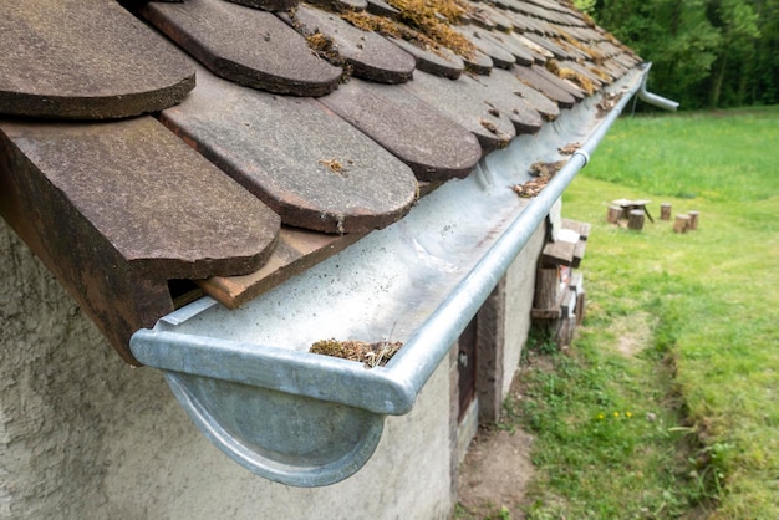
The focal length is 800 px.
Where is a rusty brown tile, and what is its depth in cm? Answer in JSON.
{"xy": [294, 156], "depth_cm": 54.5}
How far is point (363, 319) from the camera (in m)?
0.53
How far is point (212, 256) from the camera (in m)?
0.44
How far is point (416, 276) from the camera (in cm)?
59.2
